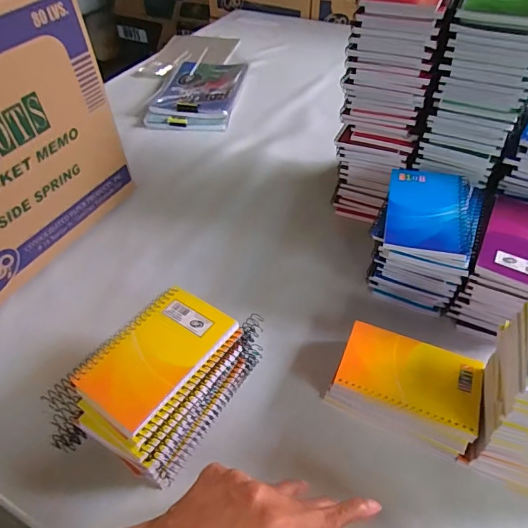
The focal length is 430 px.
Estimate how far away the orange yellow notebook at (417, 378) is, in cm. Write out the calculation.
Opposite edges: (342, 353), (480, 400)
Physical span ~ 14.2 cm
Apparent span = sqrt((480 - 342)**2 + (400 - 353)**2) = 146 px
Depth = focal length * physical span / apparent span = 430 * 14.2 / 146 = 41.8 cm
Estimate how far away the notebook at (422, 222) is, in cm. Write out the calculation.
Opposite edges: (429, 172), (430, 258)
Physical span ~ 9.4 cm
Apparent span = sqrt((430 - 429)**2 + (258 - 172)**2) = 86 px
Depth = focal length * physical span / apparent span = 430 * 9.4 / 86 = 47.0 cm
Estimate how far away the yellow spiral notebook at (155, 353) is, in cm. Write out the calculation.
Opposite edges: (205, 302), (98, 411)
Physical span ~ 13.9 cm
Apparent span = sqrt((205 - 98)**2 + (411 - 302)**2) = 153 px
Depth = focal length * physical span / apparent span = 430 * 13.9 / 153 = 39.1 cm
